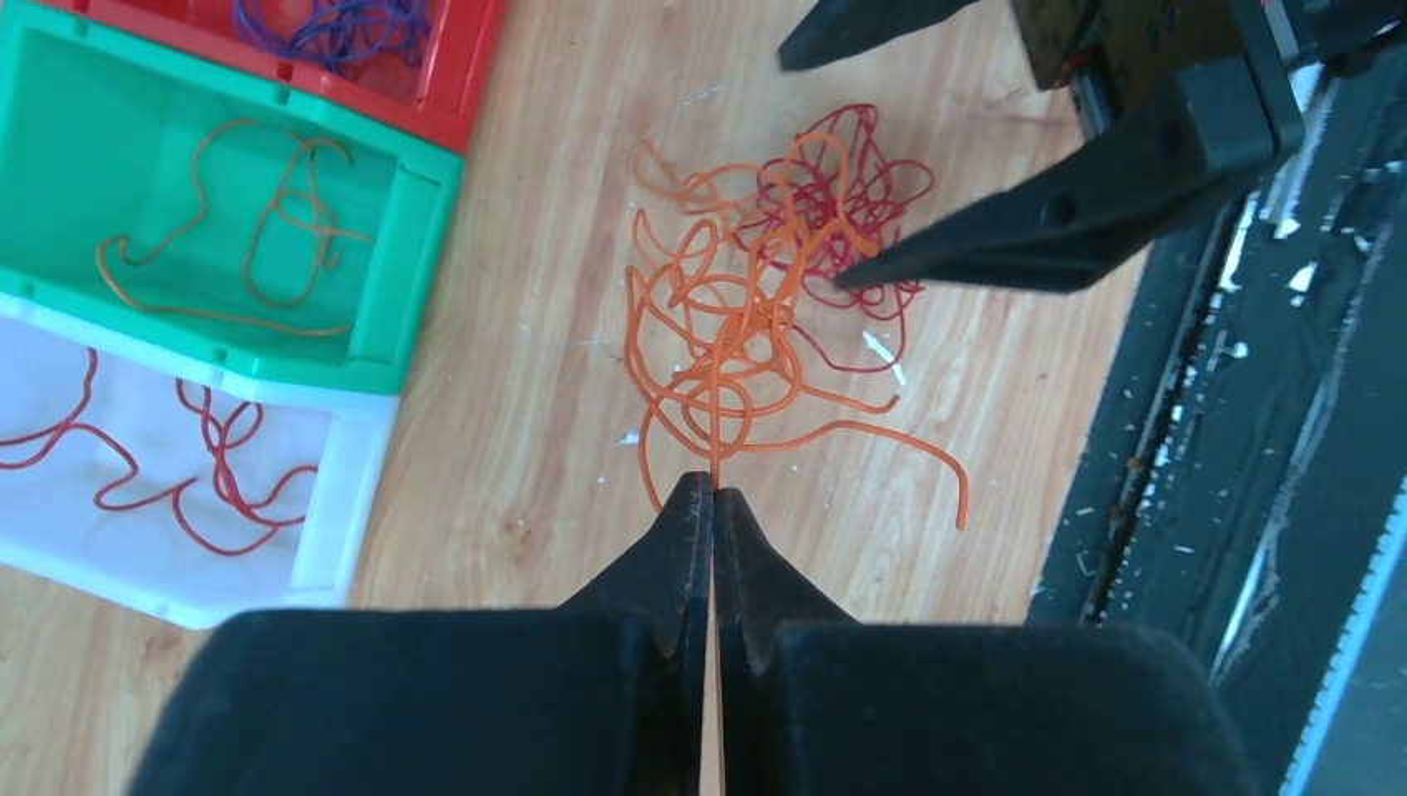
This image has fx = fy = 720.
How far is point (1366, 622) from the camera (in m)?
0.36
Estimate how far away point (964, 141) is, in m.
0.35
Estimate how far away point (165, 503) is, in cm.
39.1
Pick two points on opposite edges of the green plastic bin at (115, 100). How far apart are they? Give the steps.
Actual span ≈ 11.9 cm
Edge pixels: (152, 343), (241, 75)
Span in pixels = √((241 − 152)² + (343 − 75)²) = 282 px
